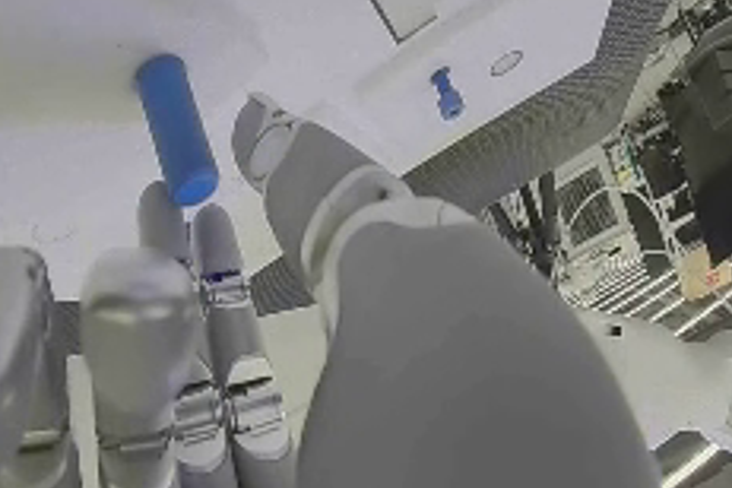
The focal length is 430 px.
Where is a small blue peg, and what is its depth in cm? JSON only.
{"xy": [175, 128], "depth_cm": 12.0}
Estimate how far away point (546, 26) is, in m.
0.210
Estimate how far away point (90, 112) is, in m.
0.136
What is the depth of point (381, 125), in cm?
24.9
